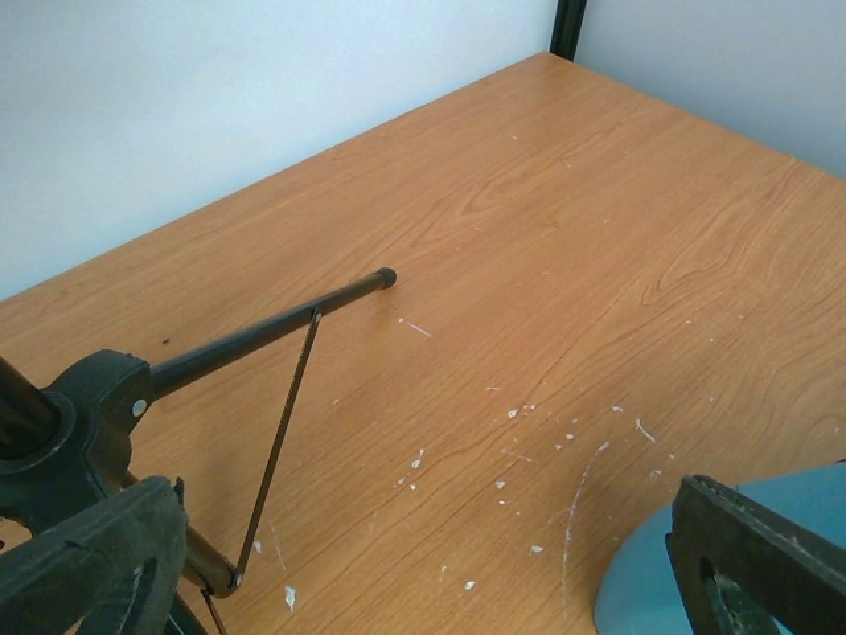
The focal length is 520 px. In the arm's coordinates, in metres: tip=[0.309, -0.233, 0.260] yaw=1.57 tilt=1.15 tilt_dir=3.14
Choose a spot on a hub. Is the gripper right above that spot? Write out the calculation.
Hub: at (79, 423)
Where the gripper would land: below the picture
Error right in the picture: about -0.112 m
Error up in the picture: about 0.046 m
Picture right, in the arm's axes = (cos(yaw), sin(yaw)) = (cos(1.57), sin(1.57)) = (0.001, 1.000)
Picture up, in the arm's axes = (-sin(yaw), cos(yaw)) = (-1.000, 0.001)
Move = error right * picture right + error up * picture up = -0.112 * (0.001, 1.000) + 0.046 * (-1.000, 0.001) = (-0.046, -0.112) m
Goal = tip + move = (0.309, -0.233) + (-0.046, -0.112) = (0.263, -0.345) m
Distance to move = sqrt((-0.046)^2 + (-0.112)^2) = 0.121 m
Lined up (within 0.02 m)? 0.121 >= 0.02, so no
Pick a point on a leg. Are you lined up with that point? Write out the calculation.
Leg: at (265, 338)
Where the gripper would land: below the picture
Error right in the picture: about -0.083 m
Error up in the picture: about 0.132 m
Picture right, in the arm's axes = (cos(yaw), sin(yaw)) = (cos(1.57), sin(1.57)) = (0.001, 1.000)
Picture up, in the arm's axes = (-sin(yaw), cos(yaw)) = (-1.000, 0.001)
Move = error right * picture right + error up * picture up = -0.083 * (0.001, 1.000) + 0.132 * (-1.000, 0.001) = (-0.132, -0.083) m
Goal = tip + move = (0.309, -0.233) + (-0.132, -0.083) = (0.177, -0.316) m
Distance to move = sqrt((-0.132)^2 + (-0.083)^2) = 0.156 m
Lined up (within 0.02 m)? 0.156 >= 0.02, so no
